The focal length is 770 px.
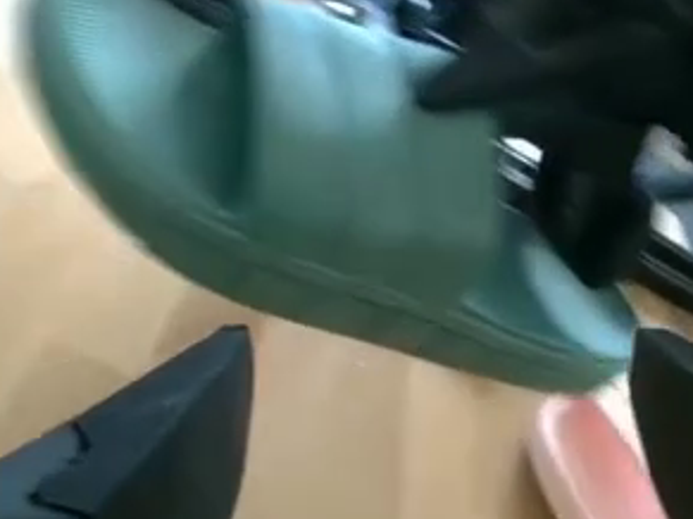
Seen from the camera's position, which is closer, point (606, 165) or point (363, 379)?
point (606, 165)

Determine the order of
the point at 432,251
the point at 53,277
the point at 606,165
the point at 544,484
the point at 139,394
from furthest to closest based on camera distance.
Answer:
the point at 544,484
the point at 53,277
the point at 606,165
the point at 432,251
the point at 139,394

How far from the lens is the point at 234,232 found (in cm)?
20.2

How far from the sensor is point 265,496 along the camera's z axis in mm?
353

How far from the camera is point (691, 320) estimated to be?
699 millimetres

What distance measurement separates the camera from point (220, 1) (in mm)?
607

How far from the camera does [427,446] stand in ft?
1.398

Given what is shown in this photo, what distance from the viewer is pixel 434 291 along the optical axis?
0.235 metres

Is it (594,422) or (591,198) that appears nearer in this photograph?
(591,198)

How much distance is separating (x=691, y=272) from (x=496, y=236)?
1.764 ft

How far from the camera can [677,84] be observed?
0.246 m

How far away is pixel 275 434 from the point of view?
378mm

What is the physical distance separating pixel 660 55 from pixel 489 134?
57mm

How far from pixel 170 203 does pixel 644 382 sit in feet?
0.446

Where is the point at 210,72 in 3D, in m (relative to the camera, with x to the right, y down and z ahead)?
(-0.041, -0.057, 0.233)

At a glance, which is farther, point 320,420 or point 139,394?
point 320,420

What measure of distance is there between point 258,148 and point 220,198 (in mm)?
17

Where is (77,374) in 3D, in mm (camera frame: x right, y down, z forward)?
(-118, 51, 342)

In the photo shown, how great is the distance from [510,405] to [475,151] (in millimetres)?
285

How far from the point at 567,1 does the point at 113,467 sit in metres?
0.224

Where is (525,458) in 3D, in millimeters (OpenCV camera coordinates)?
(107, 118, 463)

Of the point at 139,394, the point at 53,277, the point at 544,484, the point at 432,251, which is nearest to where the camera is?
the point at 139,394

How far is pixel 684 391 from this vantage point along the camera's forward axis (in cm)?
8.3
